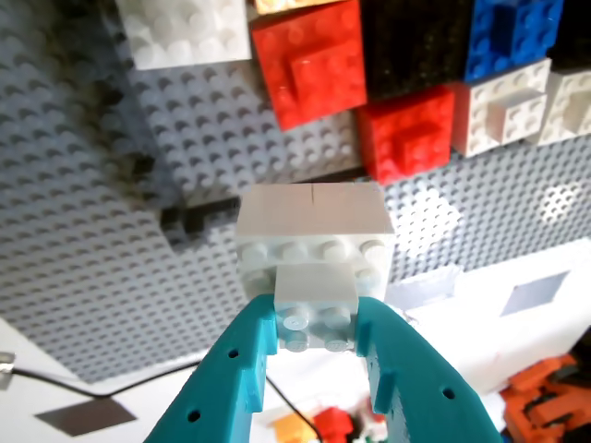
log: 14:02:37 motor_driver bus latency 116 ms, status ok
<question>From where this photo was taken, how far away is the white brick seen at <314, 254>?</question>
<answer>11.6 cm</answer>
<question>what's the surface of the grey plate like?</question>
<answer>it's covered in rows of small round studs.</answer>
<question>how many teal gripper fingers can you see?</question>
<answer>there are two teal fingers.</answer>
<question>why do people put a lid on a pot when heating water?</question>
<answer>it keeps the heat in so the water boils faster.</answer>
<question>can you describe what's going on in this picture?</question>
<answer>a teal gripper is holding a small white toy brick piece over a grey studded baseplate. red, white, black and blue bricks are lined up along the top of the plate. more colourful pieces sit blurred on the white surface near the bottom right.</answer>
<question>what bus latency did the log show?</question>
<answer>116 ms</answer>
